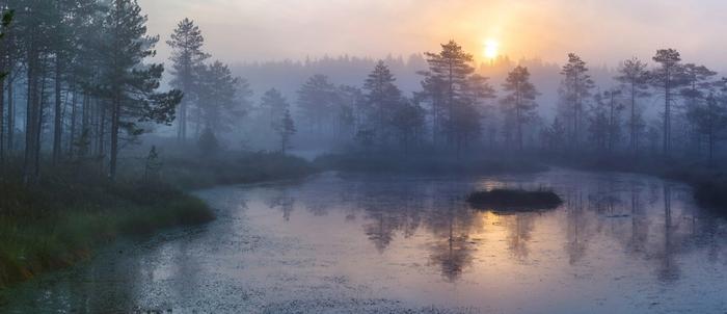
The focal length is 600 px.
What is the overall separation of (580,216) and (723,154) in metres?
52.0

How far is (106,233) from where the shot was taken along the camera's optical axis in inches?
906

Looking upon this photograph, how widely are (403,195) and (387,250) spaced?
64.5 ft

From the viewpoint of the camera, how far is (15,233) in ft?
57.9

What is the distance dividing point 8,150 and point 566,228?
95.9 feet

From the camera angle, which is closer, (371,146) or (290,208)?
(290,208)

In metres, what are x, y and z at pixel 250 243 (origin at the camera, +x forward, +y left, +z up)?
(23.72, 4.45, -3.42)

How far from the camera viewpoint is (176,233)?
2580 cm

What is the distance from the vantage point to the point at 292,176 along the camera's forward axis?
196 ft

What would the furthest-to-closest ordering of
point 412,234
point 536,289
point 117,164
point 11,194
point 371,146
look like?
point 371,146
point 117,164
point 412,234
point 11,194
point 536,289

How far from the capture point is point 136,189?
30.6 metres

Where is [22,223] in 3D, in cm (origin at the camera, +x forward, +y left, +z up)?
(1944, 1104, -213)

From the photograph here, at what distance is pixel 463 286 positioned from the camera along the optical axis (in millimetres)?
16875

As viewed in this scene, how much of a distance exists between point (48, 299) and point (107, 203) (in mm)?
12888

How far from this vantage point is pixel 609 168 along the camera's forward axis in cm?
6894

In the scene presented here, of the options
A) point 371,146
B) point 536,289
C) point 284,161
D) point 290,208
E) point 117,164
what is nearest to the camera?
point 536,289

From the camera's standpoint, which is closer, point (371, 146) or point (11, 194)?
point (11, 194)

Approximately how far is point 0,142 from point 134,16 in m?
11.5

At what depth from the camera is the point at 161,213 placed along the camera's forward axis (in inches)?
1093

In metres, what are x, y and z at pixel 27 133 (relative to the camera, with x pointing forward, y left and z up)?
(26.56, 14.85, 1.03)

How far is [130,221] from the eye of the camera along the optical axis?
25484 mm

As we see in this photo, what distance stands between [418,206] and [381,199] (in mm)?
4499

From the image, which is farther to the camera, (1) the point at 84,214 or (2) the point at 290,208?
(2) the point at 290,208
